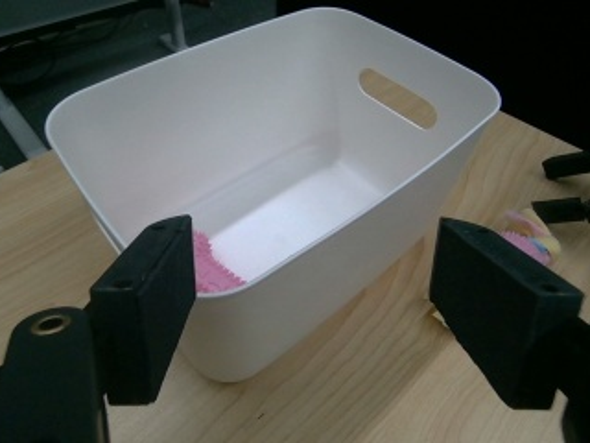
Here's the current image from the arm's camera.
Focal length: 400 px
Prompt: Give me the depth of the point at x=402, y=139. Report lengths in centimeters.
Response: Estimated at 35.6 cm.

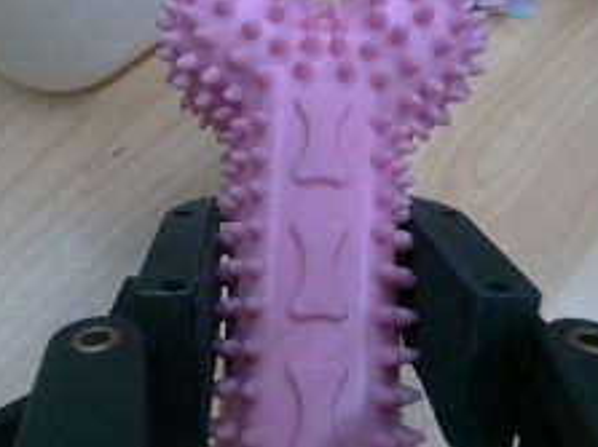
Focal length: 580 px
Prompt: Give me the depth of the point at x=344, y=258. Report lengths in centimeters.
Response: Estimated at 8.3 cm.

